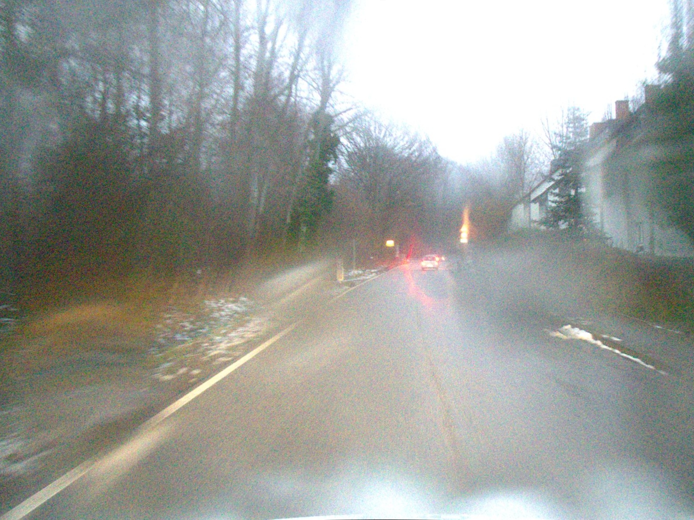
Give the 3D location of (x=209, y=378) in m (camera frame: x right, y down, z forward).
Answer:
(-1.66, 1.37, 8.57)

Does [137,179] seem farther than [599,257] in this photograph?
No

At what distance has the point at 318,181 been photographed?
36738 mm

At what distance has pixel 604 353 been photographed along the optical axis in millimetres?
10952

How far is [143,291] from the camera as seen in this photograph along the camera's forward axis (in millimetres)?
17144

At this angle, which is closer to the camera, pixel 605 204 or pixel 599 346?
pixel 599 346

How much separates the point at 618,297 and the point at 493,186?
53910 mm

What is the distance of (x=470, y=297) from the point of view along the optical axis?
213 ft

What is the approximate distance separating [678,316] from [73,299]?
39.8 feet

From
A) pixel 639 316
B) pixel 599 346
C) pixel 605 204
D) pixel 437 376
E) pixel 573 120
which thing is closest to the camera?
pixel 437 376

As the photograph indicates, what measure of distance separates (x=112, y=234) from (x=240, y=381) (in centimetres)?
710

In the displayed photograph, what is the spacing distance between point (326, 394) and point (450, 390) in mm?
1430

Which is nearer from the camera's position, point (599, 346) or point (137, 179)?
point (599, 346)

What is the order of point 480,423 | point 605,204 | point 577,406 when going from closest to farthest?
point 480,423
point 577,406
point 605,204

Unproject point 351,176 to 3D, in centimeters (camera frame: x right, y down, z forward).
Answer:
(23, -429, 3753)

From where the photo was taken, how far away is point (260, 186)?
1185 inches

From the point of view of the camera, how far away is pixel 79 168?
14.5 meters

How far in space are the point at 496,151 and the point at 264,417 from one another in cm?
6656

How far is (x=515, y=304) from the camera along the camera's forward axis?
2187 cm

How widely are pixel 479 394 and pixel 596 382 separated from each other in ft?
5.64

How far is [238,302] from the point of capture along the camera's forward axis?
82.8ft

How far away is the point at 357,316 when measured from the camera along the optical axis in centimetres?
1709

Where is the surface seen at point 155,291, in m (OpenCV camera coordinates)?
(-4.67, 0.73, 17.39)
